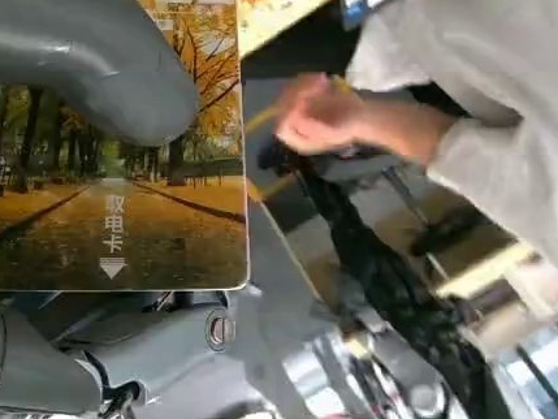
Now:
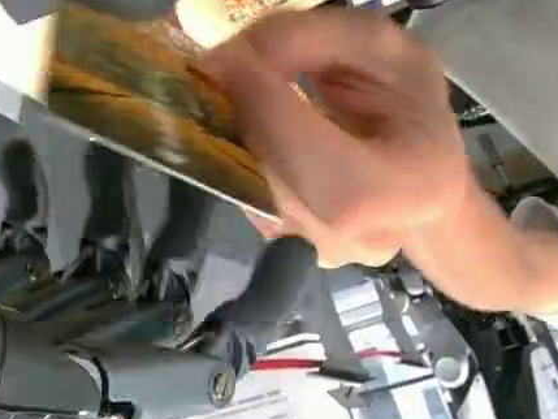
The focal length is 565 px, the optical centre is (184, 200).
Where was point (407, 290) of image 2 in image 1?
[369, 328]
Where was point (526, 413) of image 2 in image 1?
out of view
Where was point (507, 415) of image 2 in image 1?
out of view
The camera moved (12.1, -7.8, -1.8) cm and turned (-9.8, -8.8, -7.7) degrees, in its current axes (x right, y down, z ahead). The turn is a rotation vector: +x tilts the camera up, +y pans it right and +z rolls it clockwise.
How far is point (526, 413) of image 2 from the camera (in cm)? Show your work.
Same point in image 1: out of view, so can't triangulate
Depth by eye ≈ 159.3 cm
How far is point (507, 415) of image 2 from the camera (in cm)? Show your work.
Same point in image 1: out of view, so can't triangulate
Depth by eye ≈ 159.7 cm
